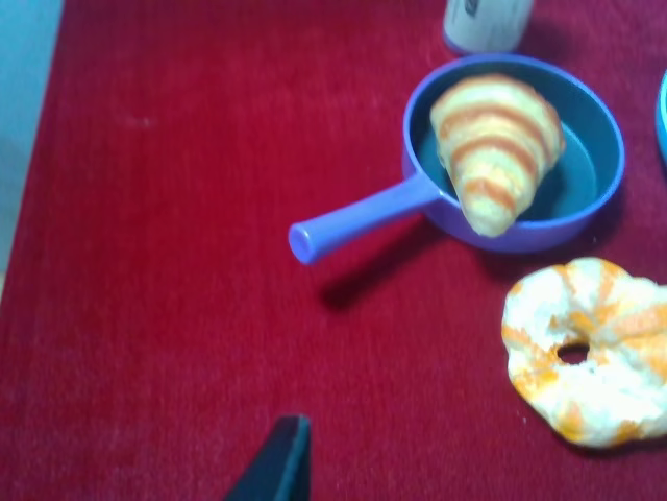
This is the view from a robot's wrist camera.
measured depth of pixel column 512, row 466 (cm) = 34.3
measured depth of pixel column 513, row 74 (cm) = 45.3
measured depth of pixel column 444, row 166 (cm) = 40.8
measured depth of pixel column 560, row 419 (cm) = 33.8
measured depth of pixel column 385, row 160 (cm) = 44.1
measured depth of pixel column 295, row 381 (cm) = 36.0
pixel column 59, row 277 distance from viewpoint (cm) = 38.4
